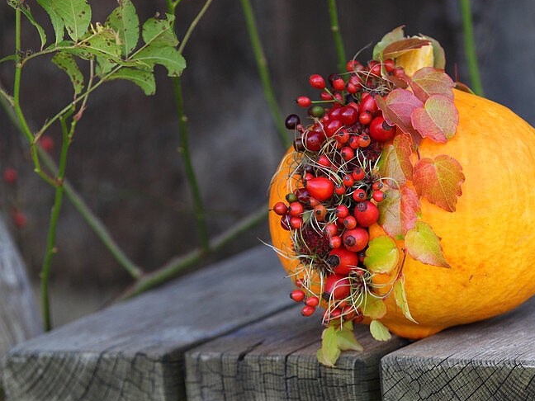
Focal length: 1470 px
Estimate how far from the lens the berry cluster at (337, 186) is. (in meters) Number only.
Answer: 0.823
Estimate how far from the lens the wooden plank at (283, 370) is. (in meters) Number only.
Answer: 0.879
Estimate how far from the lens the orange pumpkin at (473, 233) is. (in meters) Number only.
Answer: 0.837
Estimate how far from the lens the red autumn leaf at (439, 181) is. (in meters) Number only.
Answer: 0.822
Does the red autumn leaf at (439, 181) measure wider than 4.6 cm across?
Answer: Nope
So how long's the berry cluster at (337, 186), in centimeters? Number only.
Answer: 14.9
